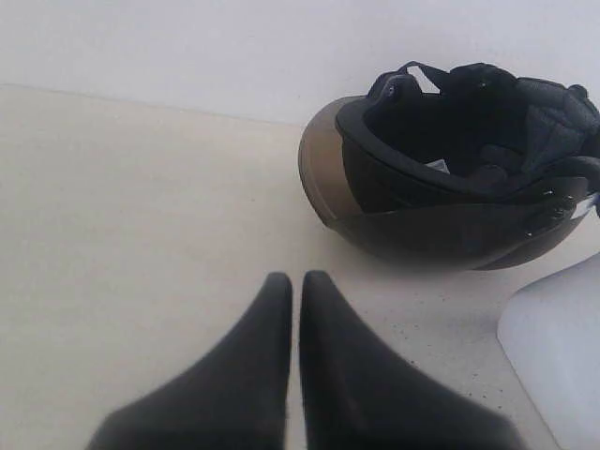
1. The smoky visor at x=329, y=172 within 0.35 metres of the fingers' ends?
yes
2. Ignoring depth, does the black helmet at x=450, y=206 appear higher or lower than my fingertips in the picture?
higher
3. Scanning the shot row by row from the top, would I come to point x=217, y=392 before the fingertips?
no
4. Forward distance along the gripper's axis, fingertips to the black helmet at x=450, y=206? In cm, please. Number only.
18.4
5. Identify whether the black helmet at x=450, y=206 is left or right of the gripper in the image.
right
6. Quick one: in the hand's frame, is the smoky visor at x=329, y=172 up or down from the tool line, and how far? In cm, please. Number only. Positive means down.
3.3
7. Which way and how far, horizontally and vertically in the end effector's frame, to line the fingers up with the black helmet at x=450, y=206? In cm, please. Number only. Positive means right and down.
(9.9, 3.7)
